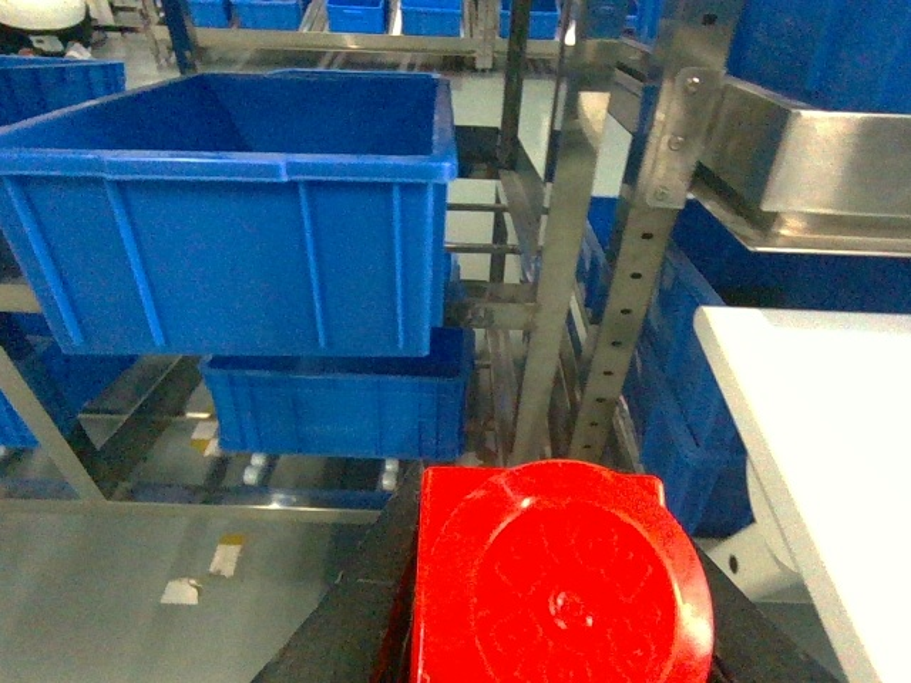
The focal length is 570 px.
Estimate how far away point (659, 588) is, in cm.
6.2
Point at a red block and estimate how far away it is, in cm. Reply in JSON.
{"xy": [555, 584], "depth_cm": 6.4}
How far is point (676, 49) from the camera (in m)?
0.484
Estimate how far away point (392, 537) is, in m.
0.071
